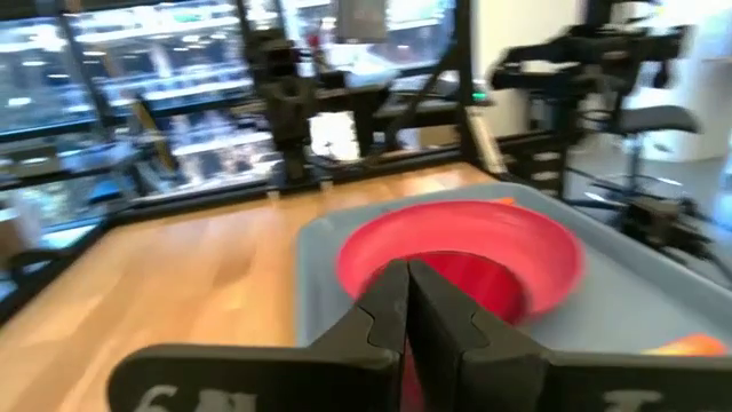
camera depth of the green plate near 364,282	not in this picture
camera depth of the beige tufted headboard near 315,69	can't see any beige tufted headboard
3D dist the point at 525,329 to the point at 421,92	21 in
